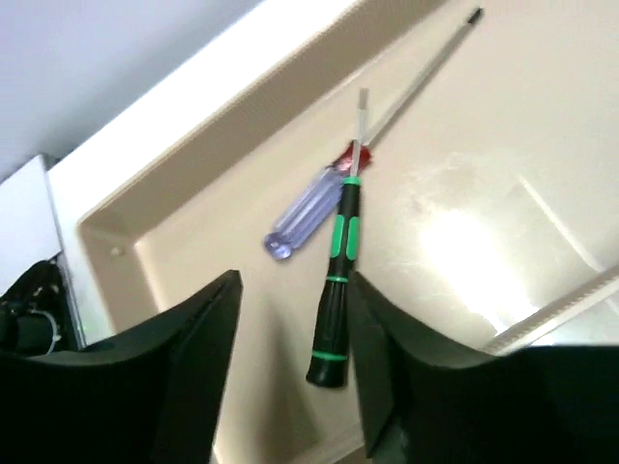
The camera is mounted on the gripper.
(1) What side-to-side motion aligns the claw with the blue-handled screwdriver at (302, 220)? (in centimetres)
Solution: To be in line with the blue-handled screwdriver at (302, 220), the fingertips should slide 0.2 centimeters right.
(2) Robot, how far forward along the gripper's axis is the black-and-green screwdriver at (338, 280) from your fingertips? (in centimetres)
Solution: Along the gripper's pointing direction, the black-and-green screwdriver at (338, 280) lies ahead of the fingertips by 1.4 centimeters.
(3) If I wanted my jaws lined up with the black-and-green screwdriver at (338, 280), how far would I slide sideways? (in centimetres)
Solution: The TCP must translate sideways to align with the black-and-green screwdriver at (338, 280), by 2.0 centimeters right.
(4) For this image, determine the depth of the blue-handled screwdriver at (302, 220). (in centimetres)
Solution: The blue-handled screwdriver at (302, 220) sits 18.9 centimeters from the camera.
